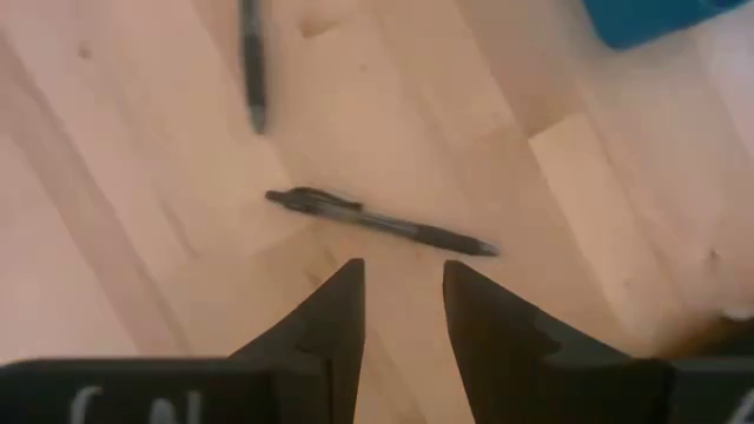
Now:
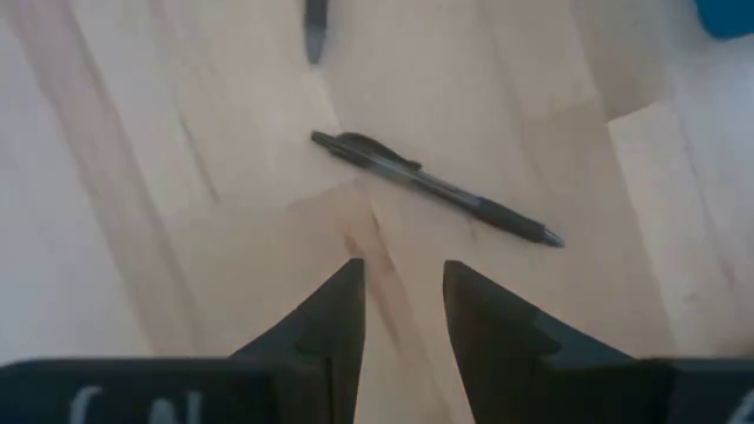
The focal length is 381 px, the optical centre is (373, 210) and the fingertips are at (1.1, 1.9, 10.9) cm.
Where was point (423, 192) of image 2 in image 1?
[368, 227]
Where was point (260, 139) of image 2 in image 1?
[225, 204]
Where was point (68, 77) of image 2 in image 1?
[63, 175]
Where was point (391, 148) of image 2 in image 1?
[336, 195]
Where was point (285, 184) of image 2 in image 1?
[250, 238]
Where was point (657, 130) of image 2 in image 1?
[575, 139]
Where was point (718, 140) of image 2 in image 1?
[631, 140]
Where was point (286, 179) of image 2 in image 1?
[251, 234]
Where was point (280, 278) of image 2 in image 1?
[257, 315]
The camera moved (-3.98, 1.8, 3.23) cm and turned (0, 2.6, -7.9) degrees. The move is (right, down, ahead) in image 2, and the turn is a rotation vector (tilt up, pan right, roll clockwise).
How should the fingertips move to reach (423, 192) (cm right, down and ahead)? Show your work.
Same point in image 1: (368, 227)
Lens distortion: small
Corrected for the turn = (368, 227) rotated by (0, -2.6, 7.9) degrees = (348, 225)
Disparity in x = 348 - 423 = -75 px
Pixels from centre = 348 - 373 = -25 px
Depth = (focal length × move right - pixels from centre × move ahead) / disparity = (381 × (-3.98) - (-25) × 3.23) / (-75) = (-1516.38 - (-80.75)) / (-75) = -1435.63 / (-75) = 19.1 cm
Right of the camera = (x - centre x) × depth / focal length = (423 - 373) × 19.1 / 381 = 2.5 cm
Down from the camera = (y - centre y) × depth / focal length = (192 - 210) × 19.1 / 381 = -0.9 cm
Offset = (right, down, depth) - fingertips = (2.5, -0.9, 19.1) - (1.1, 1.9, 10.9) = (1.4, -2.8, 8.2) cm
Between the fingers? no
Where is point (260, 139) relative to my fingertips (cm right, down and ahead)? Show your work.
Same point in image 1: (225, 204)
Lens distortion: small
Corrected for the turn = (225, 204) rotated by (0, -2.6, 7.9) degrees = (207, 182)
Disparity in x = 207 - 260 = -53 px
Pixels from centre = 207 - 373 = -166 px
Depth = (focal length × move right - pixels from centre × move ahead) / disparity = (381 × (-3.98) - (-166) × 3.23) / (-53) = (-1516.38 - (-536.18)) / (-53) = -980.2 / (-53) = 18.5 cm
Right of the camera = (x - centre x) × depth / focal length = (260 - 373) × 18.5 / 381 = -5.5 cm
Down from the camera = (y - centre y) × depth / focal length = (139 - 210) × 18.5 / 381 = -3.4 cm
Offset = (right, down, depth) - fingertips = (-5.5, -3.4, 18.5) - (1.1, 1.9, 10.9) = (-6.6, -5.3, 7.6) cm
Between the fingers? no
